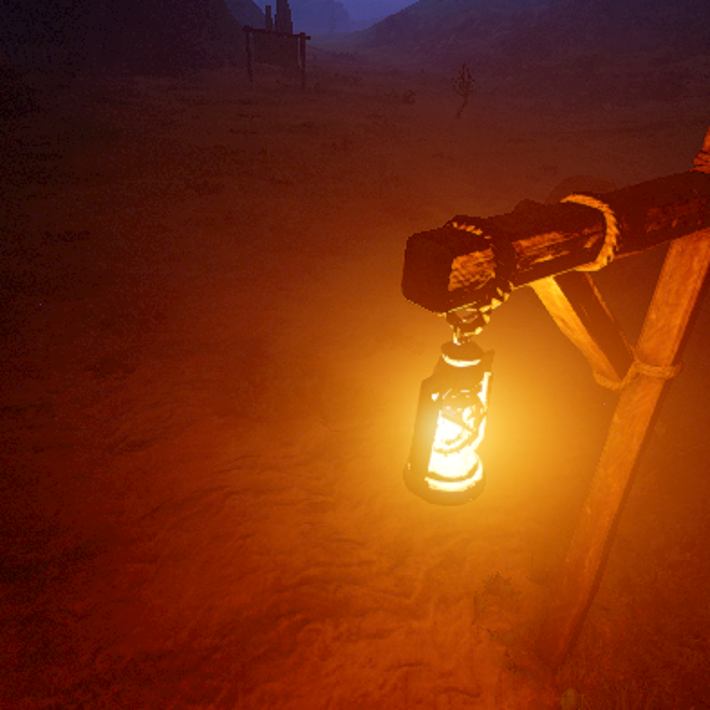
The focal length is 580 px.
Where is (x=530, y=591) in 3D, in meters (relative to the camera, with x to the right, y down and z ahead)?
(1.28, 1.73, 3.99)

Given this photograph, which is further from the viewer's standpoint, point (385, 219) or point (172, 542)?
point (385, 219)

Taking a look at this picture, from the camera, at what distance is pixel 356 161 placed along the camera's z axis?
15.3m

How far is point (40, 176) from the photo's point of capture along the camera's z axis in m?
12.3

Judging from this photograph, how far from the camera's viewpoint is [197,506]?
15.6 ft

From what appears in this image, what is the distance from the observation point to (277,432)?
5.64m

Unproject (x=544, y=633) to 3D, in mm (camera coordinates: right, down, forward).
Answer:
(1198, 1753, 3416)

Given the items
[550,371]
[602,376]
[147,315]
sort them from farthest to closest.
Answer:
[147,315] → [550,371] → [602,376]

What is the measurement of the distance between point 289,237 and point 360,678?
8.13m

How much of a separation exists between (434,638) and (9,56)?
25.4m

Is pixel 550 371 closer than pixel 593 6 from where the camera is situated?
Yes

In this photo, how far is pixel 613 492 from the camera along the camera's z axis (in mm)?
2720

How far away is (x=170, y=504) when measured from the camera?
189 inches

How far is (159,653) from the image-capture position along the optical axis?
368 cm

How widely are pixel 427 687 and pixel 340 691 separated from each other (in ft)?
1.73

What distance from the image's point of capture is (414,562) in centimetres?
424

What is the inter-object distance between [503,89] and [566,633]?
35.3 meters

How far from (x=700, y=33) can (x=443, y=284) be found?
37.5 m

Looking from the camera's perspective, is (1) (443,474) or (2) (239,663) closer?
(1) (443,474)

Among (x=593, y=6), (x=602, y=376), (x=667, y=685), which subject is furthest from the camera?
(x=593, y=6)

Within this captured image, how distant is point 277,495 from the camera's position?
4857 millimetres

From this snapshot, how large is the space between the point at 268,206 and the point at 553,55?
31667mm

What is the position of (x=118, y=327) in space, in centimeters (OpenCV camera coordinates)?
(-269, -29, 722)
